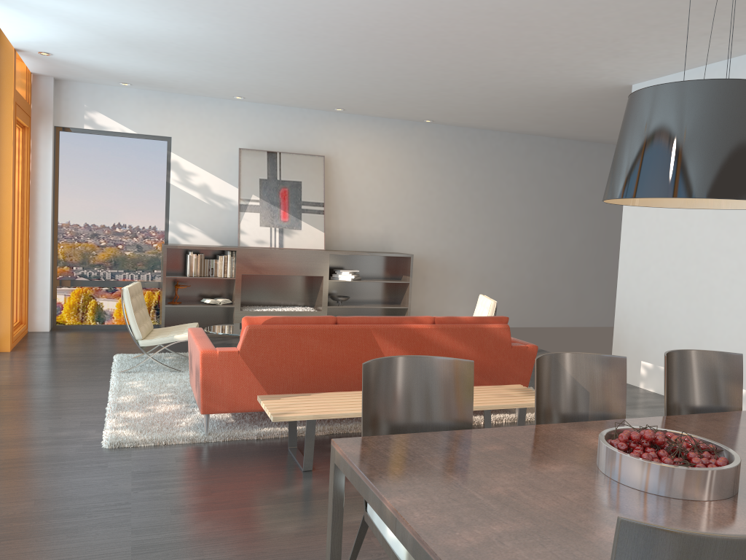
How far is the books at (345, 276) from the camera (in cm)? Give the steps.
Edges: (331, 276), (360, 276)
Real size ≈ 40.3 cm
Size in the image = 360 - 331 = 29 px
Focal length ≈ 650 px
Depth = focal length × real size / size in the image = 650 × 40.3 / 29 = 903.3 cm
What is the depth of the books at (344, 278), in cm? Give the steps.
Edges: (330, 278), (361, 278)
Real size ≈ 44.3 cm
Size in the image = 361 - 330 = 31 px
Depth = focal length × real size / size in the image = 650 × 44.3 / 31 = 928.9 cm
